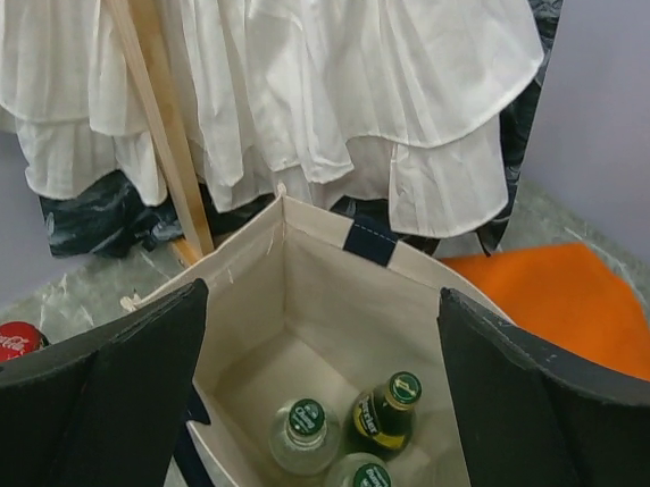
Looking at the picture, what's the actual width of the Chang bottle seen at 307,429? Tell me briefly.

Around 5.7 cm across.

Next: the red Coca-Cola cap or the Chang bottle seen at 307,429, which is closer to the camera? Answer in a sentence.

Pretty sure it's the red Coca-Cola cap.

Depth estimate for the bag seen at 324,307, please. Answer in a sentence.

It's about 45.0 cm away.

